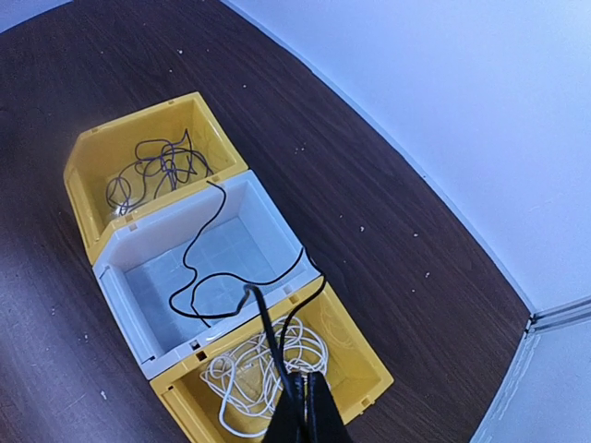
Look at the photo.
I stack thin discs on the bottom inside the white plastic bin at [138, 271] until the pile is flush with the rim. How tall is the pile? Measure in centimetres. 8 centimeters
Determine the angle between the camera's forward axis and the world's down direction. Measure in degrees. 30 deg
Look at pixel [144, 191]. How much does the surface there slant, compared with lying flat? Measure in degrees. 1 deg
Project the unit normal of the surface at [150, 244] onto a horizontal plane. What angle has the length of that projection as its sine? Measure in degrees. 89 deg
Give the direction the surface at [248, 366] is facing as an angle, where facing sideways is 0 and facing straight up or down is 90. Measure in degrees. 83 deg
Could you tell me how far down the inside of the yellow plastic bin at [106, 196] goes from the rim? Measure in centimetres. 8 centimeters
